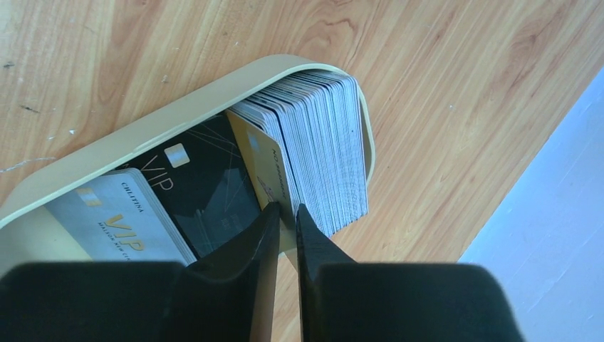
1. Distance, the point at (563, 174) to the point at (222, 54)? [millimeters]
433 millimeters
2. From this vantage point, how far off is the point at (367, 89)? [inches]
8.4 inches
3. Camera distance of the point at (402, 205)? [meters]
0.297 meters
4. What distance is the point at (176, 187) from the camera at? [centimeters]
15.2 centimeters
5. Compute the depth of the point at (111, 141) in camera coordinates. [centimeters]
13.6 centimeters
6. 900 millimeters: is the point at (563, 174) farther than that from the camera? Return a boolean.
false
